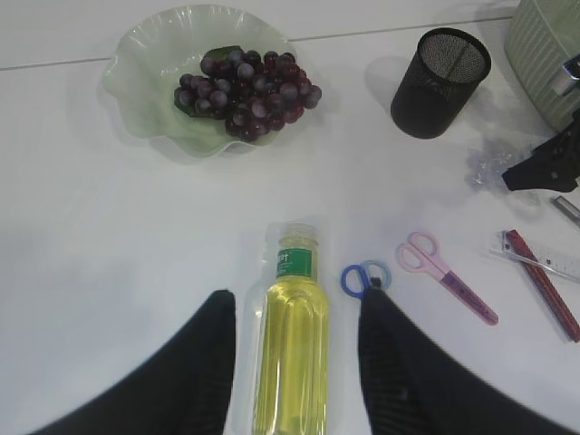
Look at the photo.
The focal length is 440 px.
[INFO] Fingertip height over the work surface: 13in
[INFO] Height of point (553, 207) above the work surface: 0in
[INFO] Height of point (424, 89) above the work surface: 3in
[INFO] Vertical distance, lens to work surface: 18in
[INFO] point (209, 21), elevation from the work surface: 2in
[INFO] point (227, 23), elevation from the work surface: 2in
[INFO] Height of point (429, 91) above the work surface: 3in
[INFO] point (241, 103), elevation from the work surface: 2in
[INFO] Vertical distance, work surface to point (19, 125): 0in
